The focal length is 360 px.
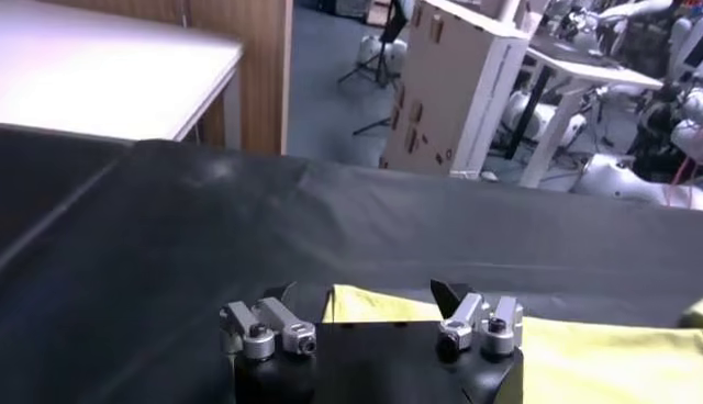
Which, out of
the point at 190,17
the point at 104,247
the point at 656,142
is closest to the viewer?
the point at 104,247

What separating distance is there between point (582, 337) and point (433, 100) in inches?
45.97

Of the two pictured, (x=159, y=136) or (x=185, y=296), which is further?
(x=159, y=136)

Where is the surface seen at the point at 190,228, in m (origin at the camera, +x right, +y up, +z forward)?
(-0.151, -0.024, 0.335)

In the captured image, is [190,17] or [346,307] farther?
[190,17]

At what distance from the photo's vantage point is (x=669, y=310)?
35.2cm

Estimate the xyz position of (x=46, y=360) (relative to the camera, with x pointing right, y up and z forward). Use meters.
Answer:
(-0.193, -0.099, 0.227)

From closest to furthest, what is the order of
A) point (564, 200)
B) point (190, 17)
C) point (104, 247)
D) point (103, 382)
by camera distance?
point (103, 382), point (104, 247), point (564, 200), point (190, 17)

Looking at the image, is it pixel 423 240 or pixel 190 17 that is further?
pixel 190 17

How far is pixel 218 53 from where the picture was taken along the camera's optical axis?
80.3 cm

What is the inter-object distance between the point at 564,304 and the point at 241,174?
14.17 inches

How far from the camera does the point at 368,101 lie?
2902 mm

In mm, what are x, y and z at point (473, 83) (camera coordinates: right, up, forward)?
(360, 354, 1068)

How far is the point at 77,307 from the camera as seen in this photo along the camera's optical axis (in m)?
0.257

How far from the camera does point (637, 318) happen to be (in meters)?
0.336

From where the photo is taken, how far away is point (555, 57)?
129.3 cm

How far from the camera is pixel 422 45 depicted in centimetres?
145.2

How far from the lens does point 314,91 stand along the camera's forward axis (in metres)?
2.895

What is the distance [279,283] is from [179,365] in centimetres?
9.3

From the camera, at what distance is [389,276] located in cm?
32.9

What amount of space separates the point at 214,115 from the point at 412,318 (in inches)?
34.31

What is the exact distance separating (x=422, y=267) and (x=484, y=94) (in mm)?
867

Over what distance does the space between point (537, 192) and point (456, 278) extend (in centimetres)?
23.1
